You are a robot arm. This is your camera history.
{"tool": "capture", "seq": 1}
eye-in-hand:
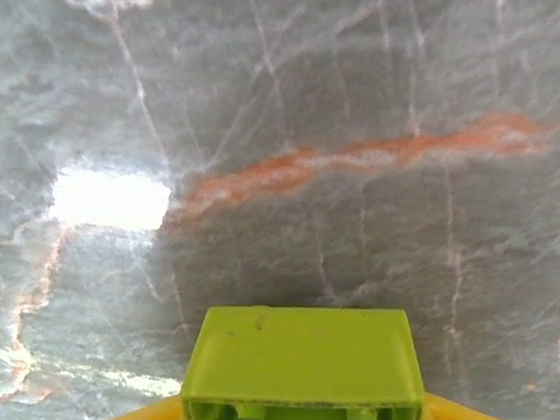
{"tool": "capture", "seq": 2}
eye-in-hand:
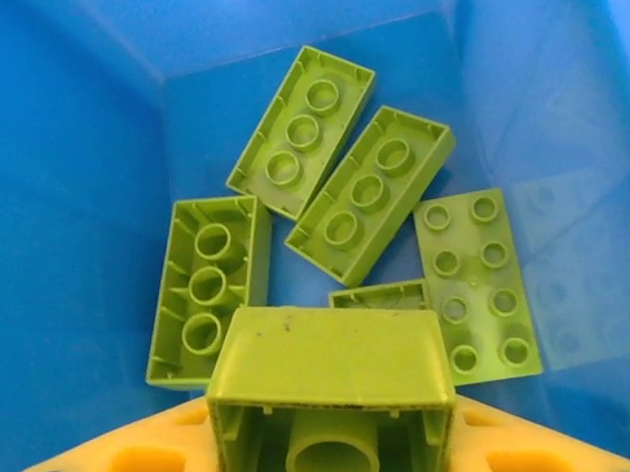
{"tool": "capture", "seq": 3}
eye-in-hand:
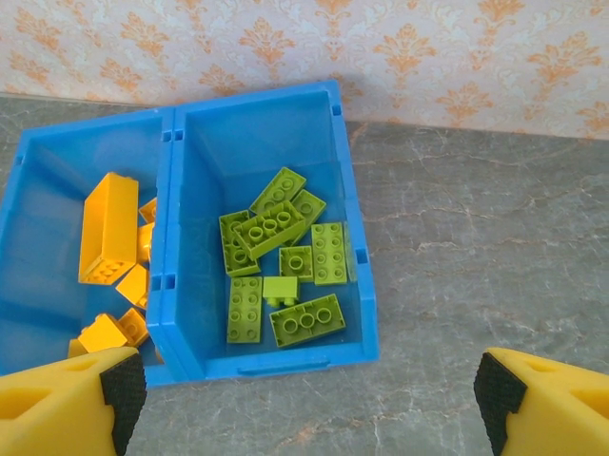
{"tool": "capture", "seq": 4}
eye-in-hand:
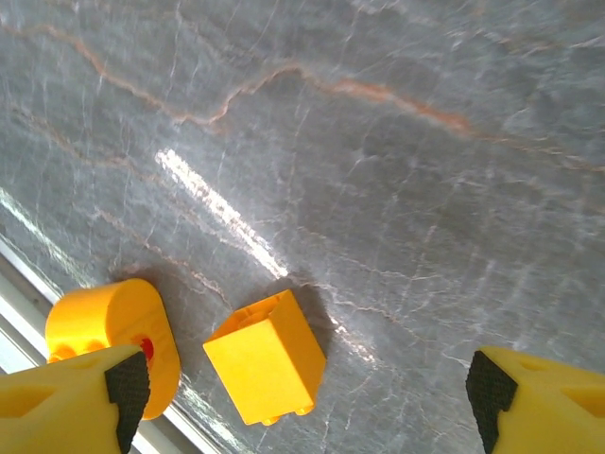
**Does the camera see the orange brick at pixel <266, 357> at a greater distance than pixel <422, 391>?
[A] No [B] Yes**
A

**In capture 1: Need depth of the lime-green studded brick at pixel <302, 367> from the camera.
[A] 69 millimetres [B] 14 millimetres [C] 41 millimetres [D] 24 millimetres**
A

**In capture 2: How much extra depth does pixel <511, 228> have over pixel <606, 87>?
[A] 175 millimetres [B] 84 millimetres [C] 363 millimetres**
B

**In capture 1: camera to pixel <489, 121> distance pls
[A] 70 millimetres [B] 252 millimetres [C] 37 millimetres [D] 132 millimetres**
A

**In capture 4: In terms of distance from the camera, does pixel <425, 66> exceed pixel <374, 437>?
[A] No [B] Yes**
A

